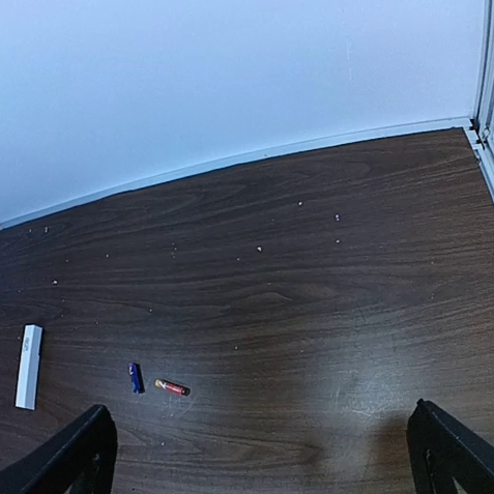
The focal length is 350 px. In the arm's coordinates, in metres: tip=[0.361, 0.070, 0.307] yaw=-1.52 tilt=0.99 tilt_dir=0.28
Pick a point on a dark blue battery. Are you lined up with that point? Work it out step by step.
Dark blue battery: pixel (135, 372)
Where the gripper would land if lowered vertically: (352, 428)
Error right in the picture ≈ -0.283 m
Error up in the picture ≈ 0.076 m
Picture right, in the arm's axes = (cos(yaw), sin(yaw)) = (cos(-1.52), sin(-1.52)) = (0.051, -0.999)
Picture up, in the arm's axes = (-sin(yaw), cos(yaw)) = (0.999, 0.051)
Move = error right × picture right + error up × picture up = -0.283 × (0.051, -0.999) + 0.076 × (0.999, 0.051) = (0.061, 0.287) m
New position = tip + move = (0.361, 0.070) + (0.061, 0.287) = (0.422, 0.357) m
Length of the move = √(0.061² + 0.287²) = 0.293 m
Lined up (within 0.02 m)? 0.293 ≥ 0.02, so no
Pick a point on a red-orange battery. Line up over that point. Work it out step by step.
Red-orange battery: pixel (176, 389)
Where the gripper would land if lowered vertically: (352, 428)
Error right in the picture ≈ -0.214 m
Error up in the picture ≈ 0.054 m
Picture right, in the arm's axes = (cos(yaw), sin(yaw)) = (cos(-1.52), sin(-1.52)) = (0.051, -0.999)
Picture up, in the arm's axes = (-sin(yaw), cos(yaw)) = (0.999, 0.051)
Move = error right × picture right + error up × picture up = -0.214 × (0.051, -0.999) + 0.054 × (0.999, 0.051) = (0.043, 0.217) m
New position = tip + move = (0.361, 0.070) + (0.043, 0.217) = (0.404, 0.287) m
Length of the move = √(0.043² + 0.217²) = 0.221 m
Lined up before moving (within 0.02 m)? 0.221 ≥ 0.02, so no
